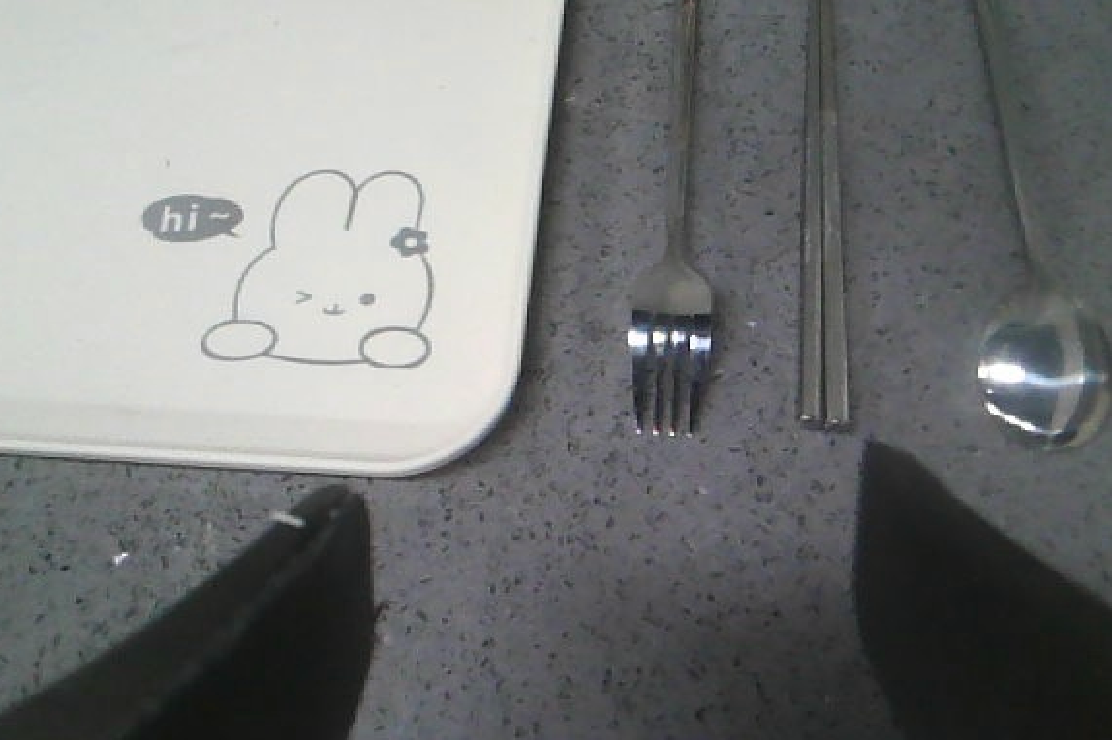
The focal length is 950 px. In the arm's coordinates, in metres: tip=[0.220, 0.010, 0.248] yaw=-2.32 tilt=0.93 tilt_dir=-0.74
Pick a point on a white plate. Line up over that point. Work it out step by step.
White plate: at (243, 31)
Spot straight below the gripper: (638, 724)
Offset right in the image ≈ -0.135 m
Offset up in the image ≈ 0.230 m
Image right, in the arm's axes = (cos(yaw), sin(yaw)) = (cos(-2.32), sin(-2.32)) = (-0.681, -0.732)
Image up, in the arm's axes = (-sin(yaw), cos(yaw)) = (0.732, -0.681)
Move = offset right × image right + offset up × image up = -0.135 × (-0.681, -0.732) + 0.230 × (0.732, -0.681) = (0.260, -0.058) m
Goal = tip + move = (0.220, 0.010) + (0.260, -0.058) = (0.480, -0.048) m
Length of the move = √(0.260² + (-0.058)²) = 0.266 m
Lined up already (within 0.02 m)? 0.266 ≥ 0.02, so no
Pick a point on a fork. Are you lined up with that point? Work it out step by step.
Fork: at (673, 322)
Spot straight below the gripper: (638, 724)
Offset right in the image ≈ 0.014 m
Offset up in the image ≈ 0.107 m
Image right, in the arm's axes = (cos(yaw), sin(yaw)) = (cos(-2.32), sin(-2.32)) = (-0.681, -0.732)
Image up, in the arm's axes = (-sin(yaw), cos(yaw)) = (0.732, -0.681)
Move = offset right × image right + offset up × image up = 0.014 × (-0.681, -0.732) + 0.107 × (0.732, -0.681) = (0.069, -0.083) m
Goal = tip + move = (0.220, 0.010) + (0.069, -0.083) = (0.289, -0.073) m
Length of the move = √(0.069² + (-0.083)²) = 0.108 m
Lined up (within 0.02 m)? 0.108 ≥ 0.02, so no
